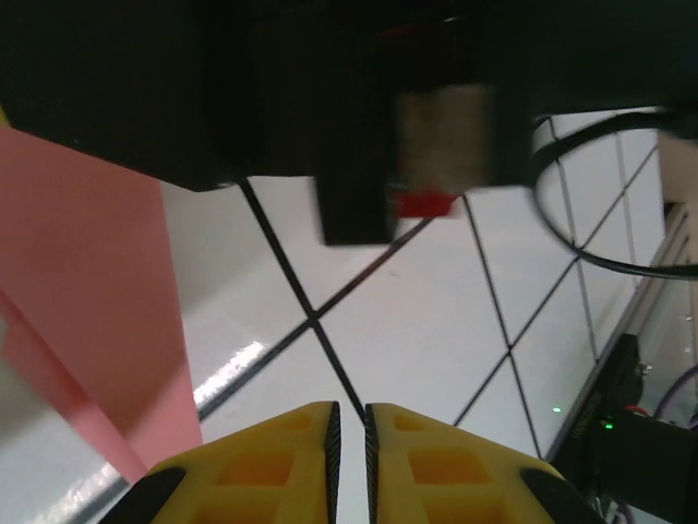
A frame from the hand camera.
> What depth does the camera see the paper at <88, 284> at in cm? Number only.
10.6
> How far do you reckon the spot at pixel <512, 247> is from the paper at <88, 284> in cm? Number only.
20.4
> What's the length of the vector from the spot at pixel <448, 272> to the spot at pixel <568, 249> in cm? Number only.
13.1
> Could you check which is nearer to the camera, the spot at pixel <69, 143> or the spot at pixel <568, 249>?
spot at pixel <69, 143>
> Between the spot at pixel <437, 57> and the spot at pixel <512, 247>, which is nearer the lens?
spot at pixel <437, 57>
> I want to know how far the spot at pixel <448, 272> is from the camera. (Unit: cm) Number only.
20.2
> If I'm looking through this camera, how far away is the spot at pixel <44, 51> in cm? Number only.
5.4
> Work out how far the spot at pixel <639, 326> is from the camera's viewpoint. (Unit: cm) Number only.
39.7
